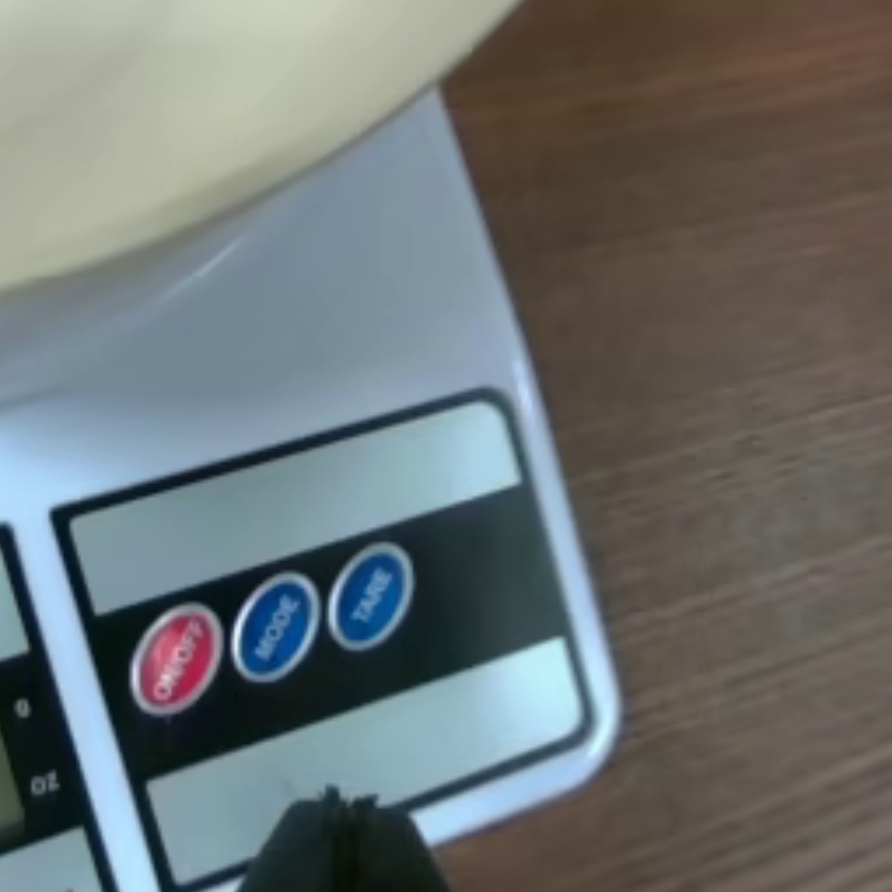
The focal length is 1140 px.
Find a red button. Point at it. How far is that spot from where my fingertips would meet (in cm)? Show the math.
Where the fingertips would meet: at (350, 863), depth ≈ 9.5 cm
Red button: at (176, 655), depth ≈ 15.4 cm
Ahead = object depth - fingertip depth = 15.4 - 9.5 = 5.9 cm
Right of the fingertips ≈ -2.4 cm
Down from the fingertips ≈ -0.7 cm
Total distance = √(ahead² + right² + down²) = √(5.9² + (-2.4)² + (-0.7)²) = 6.4 cm
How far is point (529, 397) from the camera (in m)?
0.170
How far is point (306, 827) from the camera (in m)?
0.087
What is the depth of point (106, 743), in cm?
15.1
